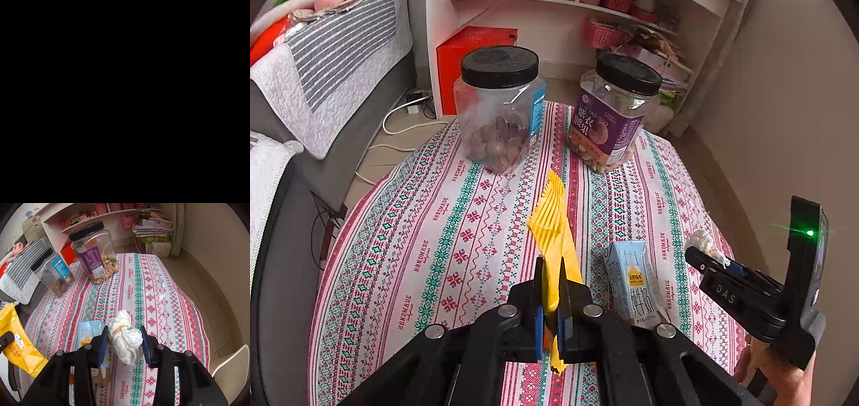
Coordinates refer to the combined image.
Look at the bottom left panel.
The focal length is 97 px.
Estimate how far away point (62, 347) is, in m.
0.181
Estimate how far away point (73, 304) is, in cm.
24.8
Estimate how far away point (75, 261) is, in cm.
69.4
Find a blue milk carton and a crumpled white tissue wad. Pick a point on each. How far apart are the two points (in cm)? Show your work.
Blue milk carton: pixel (89, 332), depth ~ 15.8 cm
Crumpled white tissue wad: pixel (125, 337), depth ~ 9.2 cm
Difference in the image plane ~ 6.6 cm
Depth difference = 15.8 - 9.2 = 6.6 cm
Straight-line distance = sqrt(difference in the image plane**2 + depth difference**2) = sqrt(6.6**2 + 6.6**2) = 9.3 cm
